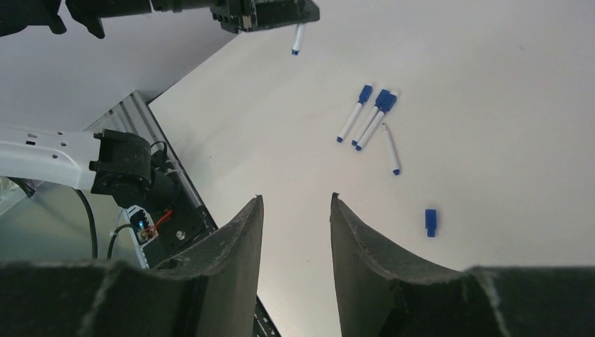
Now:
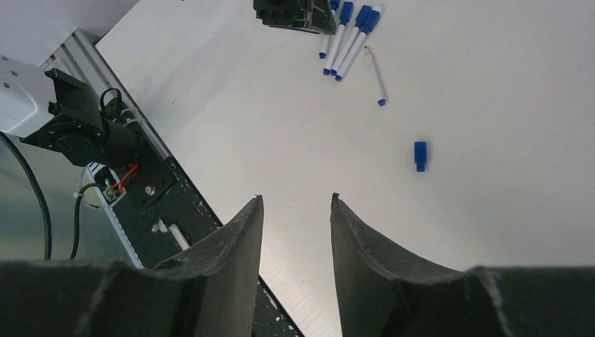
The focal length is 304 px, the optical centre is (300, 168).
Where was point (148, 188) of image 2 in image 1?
[179, 233]
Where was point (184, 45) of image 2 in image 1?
[225, 111]
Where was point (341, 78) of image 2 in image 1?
[361, 148]
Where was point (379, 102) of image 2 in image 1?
[394, 172]
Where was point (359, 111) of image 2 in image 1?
[376, 179]
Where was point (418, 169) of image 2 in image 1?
[429, 234]
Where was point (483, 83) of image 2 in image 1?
[487, 161]
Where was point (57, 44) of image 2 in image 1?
[116, 101]
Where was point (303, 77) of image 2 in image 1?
[327, 145]
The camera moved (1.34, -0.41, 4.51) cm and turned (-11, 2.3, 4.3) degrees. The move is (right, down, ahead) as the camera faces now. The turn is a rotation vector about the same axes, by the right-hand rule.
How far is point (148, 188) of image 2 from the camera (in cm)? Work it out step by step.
In image 1: (179, 233)
Lens distortion: small
Without the rotation = (179, 233) rotated by (11, -2.3, -4.3) degrees = (171, 183)
Disparity in x = 171 - 148 = 23 px
Pixels from centre = 171 - 300 = -129 px
Depth = (focal length × move right - pixels from centre × move ahead) / disparity = (304 × 1.34 - (-129) × 4.51) / 23 = (407.36 - (-581.79)) / 23 = 989.15 / 23 = 43.0 cm
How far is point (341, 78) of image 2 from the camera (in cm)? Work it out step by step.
In image 1: (361, 148)
Lens distortion: small
Without the rotation = (361, 148) rotated by (11, -2.3, -4.3) degrees = (346, 84)
Disparity in y = 84 - 78 = 6 px, too small to triangulate
Estimated depth ≈ 39.3 cm
